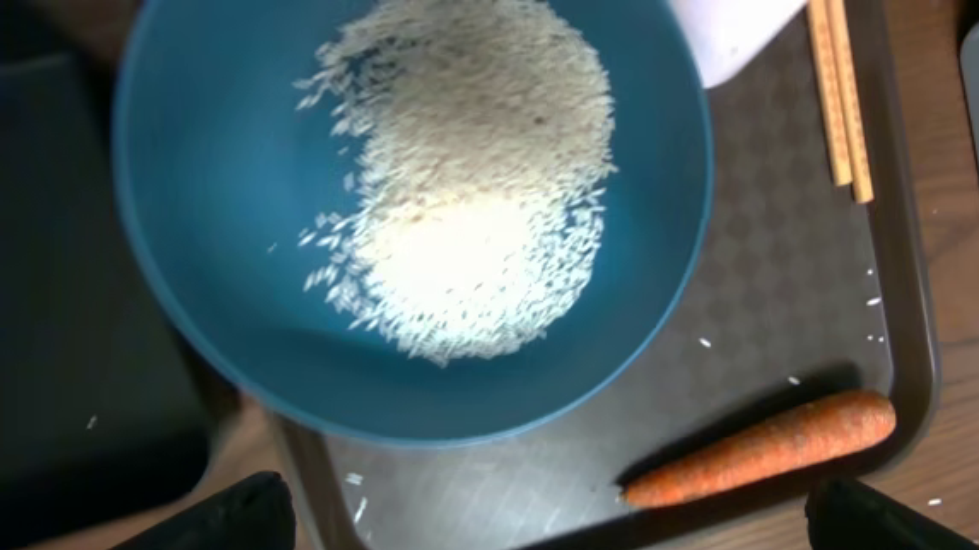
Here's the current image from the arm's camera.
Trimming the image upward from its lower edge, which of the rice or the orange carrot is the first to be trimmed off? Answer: the orange carrot
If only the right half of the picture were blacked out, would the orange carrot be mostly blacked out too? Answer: yes
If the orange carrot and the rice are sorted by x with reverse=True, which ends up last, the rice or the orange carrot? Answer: the rice
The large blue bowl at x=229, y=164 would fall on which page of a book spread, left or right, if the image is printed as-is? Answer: left
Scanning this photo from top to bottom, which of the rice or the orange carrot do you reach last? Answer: the orange carrot
